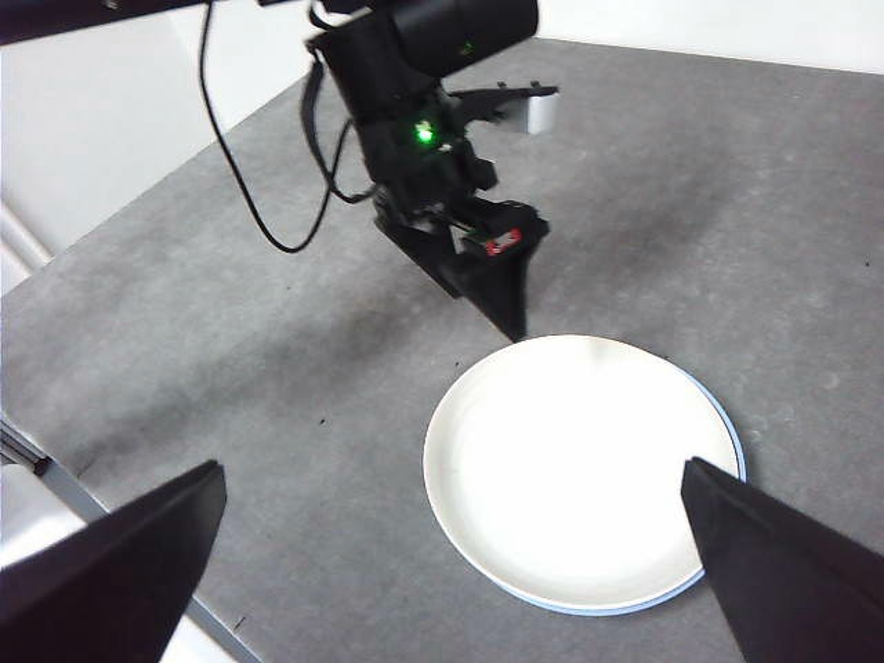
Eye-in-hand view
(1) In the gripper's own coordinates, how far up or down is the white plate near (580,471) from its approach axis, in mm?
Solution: down 176mm
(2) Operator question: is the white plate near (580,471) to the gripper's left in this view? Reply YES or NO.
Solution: NO
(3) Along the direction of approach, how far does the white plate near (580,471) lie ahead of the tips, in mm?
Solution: 262mm
